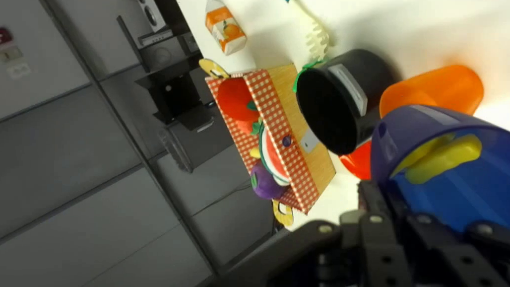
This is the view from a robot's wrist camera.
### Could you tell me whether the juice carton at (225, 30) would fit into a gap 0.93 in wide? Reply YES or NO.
NO

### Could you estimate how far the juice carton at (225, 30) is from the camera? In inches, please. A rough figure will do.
26 in

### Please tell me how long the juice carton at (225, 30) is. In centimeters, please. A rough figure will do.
11 cm

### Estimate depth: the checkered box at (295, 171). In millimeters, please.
604 mm

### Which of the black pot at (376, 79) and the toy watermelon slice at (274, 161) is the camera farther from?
the toy watermelon slice

